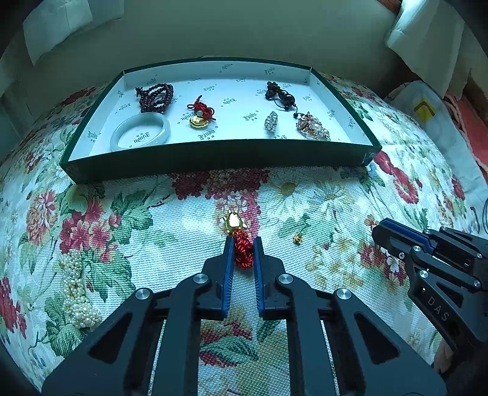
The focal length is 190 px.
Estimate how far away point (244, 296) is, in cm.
11.2
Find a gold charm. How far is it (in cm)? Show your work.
Position in the image: (232, 223)
Edge pixels: (225, 228), (240, 217)
Size in the image = sqrt((240 - 225)^2 + (228 - 217)^2) = 19 px
Physical size ≈ 1.4 cm
Distance from the camera = focal length * physical size / size in the image = 190 * 1.4 / 19 = 14.0 cm
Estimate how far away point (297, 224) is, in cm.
14.4
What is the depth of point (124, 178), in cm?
14.6
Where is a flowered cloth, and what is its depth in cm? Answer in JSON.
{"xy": [117, 237], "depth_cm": 12.0}
